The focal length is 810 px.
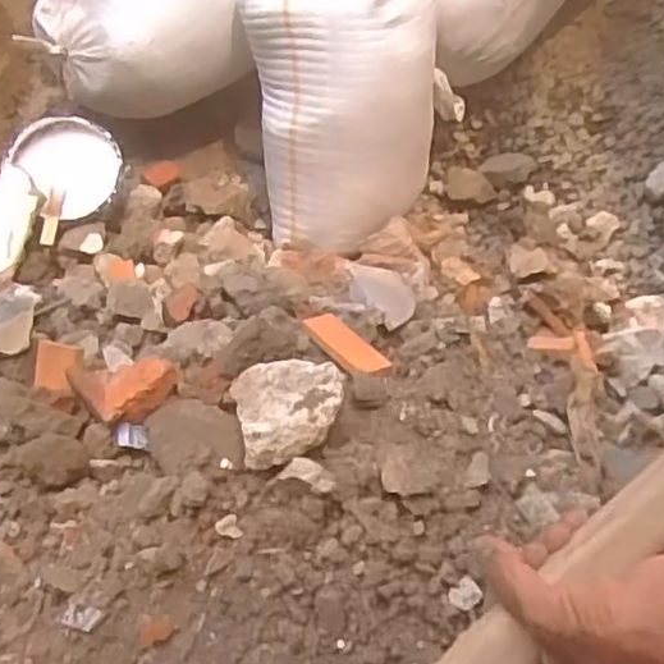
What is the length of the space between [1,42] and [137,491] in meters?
0.957

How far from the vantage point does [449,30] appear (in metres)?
1.243

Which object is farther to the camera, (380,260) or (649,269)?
(649,269)

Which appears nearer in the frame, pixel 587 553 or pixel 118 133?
pixel 587 553

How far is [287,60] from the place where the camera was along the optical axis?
45.17 inches

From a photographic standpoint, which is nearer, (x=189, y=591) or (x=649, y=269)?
(x=189, y=591)

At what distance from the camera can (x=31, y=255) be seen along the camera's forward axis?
1.192 meters

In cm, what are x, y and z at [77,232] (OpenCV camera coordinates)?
(-38.7, -15.3, 120.1)

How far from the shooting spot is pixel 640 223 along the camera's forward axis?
1.422m

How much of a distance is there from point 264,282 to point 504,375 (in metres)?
0.330

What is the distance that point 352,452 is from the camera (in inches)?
33.55

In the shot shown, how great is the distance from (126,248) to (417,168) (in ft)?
1.549

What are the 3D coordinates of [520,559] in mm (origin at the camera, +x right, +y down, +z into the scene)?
(101, 121, 465)

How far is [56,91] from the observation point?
1.349m

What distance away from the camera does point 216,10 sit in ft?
3.944

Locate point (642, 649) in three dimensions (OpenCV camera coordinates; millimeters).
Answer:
(140, 142, 399)

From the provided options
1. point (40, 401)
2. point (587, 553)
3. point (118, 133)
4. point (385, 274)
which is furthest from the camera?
point (118, 133)

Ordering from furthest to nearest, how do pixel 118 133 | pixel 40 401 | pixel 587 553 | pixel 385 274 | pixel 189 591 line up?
pixel 118 133
pixel 385 274
pixel 40 401
pixel 189 591
pixel 587 553

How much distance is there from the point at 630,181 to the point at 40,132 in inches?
39.71

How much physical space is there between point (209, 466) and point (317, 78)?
0.571m

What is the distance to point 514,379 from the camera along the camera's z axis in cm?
105.5

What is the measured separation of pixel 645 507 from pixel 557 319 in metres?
0.763

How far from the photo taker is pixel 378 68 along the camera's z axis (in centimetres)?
111.8
